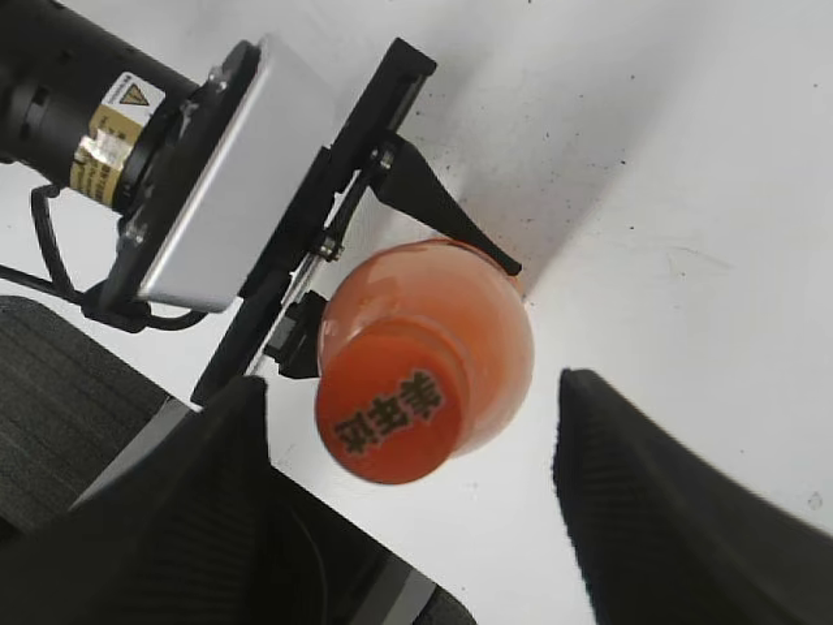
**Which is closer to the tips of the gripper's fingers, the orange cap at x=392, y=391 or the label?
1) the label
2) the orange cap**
2

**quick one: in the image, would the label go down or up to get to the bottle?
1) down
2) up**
1

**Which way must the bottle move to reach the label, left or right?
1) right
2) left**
2

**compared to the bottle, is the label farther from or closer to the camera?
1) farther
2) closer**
1

